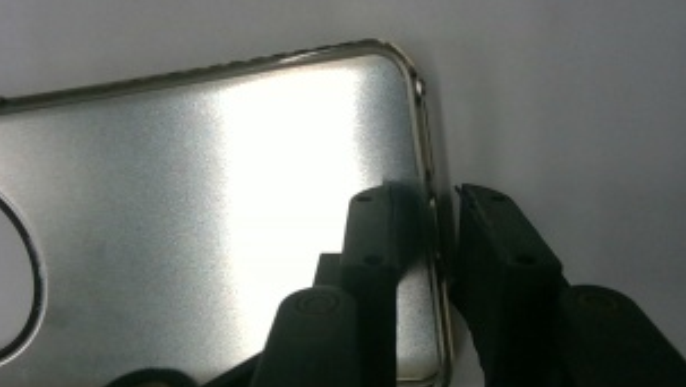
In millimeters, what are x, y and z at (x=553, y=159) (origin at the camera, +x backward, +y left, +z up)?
(-99, -44, 7)

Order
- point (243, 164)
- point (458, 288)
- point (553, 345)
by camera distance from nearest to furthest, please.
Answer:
point (553, 345), point (458, 288), point (243, 164)

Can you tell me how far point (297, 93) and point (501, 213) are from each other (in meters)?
0.054

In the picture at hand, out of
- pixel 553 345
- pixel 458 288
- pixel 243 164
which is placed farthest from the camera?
pixel 243 164

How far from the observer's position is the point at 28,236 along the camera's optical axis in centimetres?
13.5

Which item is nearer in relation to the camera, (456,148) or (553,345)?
(553,345)

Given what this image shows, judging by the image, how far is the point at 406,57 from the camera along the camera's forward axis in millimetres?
103

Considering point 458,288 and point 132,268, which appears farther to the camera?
point 132,268

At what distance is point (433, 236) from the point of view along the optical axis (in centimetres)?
9.8

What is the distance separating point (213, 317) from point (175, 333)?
12 millimetres

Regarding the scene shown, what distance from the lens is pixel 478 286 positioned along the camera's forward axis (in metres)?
0.076

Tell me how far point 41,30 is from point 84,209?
44mm

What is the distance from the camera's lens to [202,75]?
11.5cm

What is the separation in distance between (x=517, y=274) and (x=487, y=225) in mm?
14

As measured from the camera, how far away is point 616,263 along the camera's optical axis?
100 millimetres

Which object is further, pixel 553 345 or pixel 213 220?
pixel 213 220

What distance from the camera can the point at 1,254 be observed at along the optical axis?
139 mm

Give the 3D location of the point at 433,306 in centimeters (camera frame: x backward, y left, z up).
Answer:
(-11.1, -2.1, -2.6)

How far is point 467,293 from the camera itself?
0.083 metres

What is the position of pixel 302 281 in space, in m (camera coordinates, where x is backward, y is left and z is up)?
(-0.118, 0.009, -0.021)

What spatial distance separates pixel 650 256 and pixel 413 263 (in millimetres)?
50

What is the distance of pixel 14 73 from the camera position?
128mm
